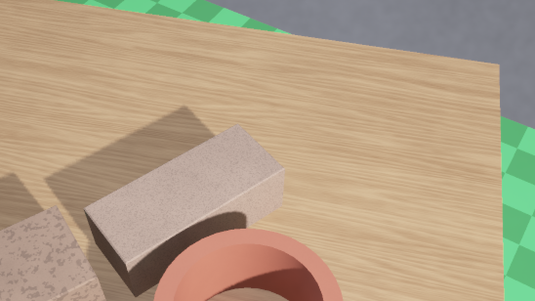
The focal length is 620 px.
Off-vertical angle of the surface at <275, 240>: 90 degrees
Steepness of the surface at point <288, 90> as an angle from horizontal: 0 degrees
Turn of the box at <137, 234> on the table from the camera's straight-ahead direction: 49 degrees
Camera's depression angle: 48 degrees
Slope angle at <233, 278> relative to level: 90 degrees
